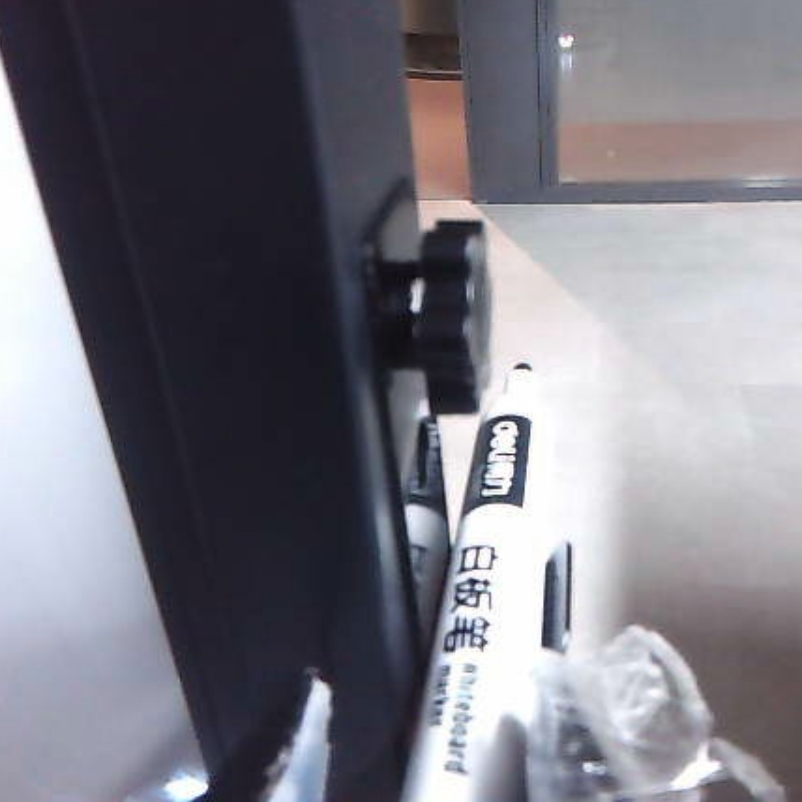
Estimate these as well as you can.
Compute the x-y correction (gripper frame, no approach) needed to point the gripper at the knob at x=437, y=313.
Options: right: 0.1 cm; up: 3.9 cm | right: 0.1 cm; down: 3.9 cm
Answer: right: 0.1 cm; up: 3.9 cm
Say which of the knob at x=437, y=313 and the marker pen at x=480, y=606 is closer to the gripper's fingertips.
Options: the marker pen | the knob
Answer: the marker pen
